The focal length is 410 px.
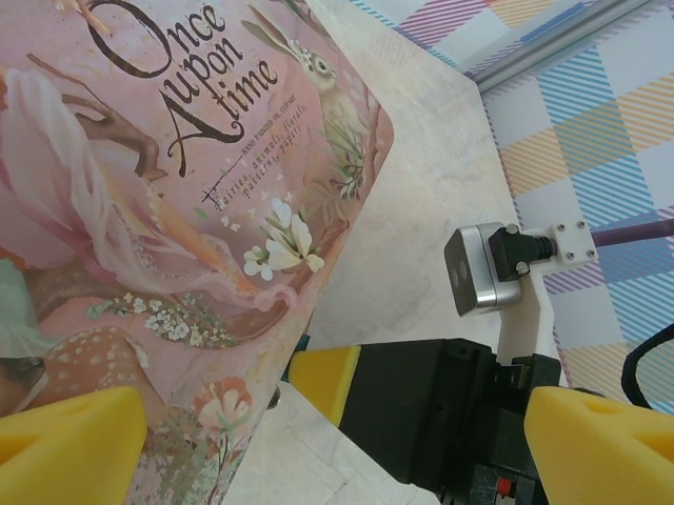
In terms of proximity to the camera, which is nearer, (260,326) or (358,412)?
(260,326)

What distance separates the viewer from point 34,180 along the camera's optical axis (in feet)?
0.328

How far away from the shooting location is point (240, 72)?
0.507 feet

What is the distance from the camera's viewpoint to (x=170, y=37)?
0.447 ft

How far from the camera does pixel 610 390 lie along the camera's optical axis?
2.045 feet

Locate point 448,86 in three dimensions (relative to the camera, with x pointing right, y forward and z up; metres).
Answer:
(0.165, 0.579, 0.235)

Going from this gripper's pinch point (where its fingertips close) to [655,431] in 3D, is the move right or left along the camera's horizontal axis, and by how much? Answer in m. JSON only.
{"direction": "right", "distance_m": 0.055}

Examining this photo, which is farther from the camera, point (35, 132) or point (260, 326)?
point (260, 326)

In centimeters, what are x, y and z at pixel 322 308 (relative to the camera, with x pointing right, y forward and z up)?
(-0.6, 28.5, -3.8)

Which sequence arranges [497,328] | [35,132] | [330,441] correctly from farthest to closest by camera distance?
[497,328] > [330,441] > [35,132]

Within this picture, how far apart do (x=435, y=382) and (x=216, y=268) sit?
102 millimetres

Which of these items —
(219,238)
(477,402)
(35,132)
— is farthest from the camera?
(477,402)

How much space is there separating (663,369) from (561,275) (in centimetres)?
18.4

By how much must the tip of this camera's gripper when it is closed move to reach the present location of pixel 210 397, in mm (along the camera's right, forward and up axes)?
(-36, 26, -6)

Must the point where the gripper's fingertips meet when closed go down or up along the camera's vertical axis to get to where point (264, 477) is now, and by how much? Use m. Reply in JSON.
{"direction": "down", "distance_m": 0.084}

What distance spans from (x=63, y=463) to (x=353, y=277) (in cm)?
25.8

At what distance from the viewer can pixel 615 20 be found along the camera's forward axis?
1.948ft

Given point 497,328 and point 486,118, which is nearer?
point 497,328

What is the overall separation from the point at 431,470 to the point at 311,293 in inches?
3.34

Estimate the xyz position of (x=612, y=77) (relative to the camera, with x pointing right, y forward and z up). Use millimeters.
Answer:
(420, 611, 264)

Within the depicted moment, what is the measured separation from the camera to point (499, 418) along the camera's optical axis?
146 mm

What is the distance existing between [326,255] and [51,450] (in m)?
0.116

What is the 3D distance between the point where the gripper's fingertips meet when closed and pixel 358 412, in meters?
0.084

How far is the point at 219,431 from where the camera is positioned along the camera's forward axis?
0.390 feet

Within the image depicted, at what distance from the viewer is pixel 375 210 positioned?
1.191ft

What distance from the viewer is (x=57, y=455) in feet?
0.215

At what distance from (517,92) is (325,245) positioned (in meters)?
0.678
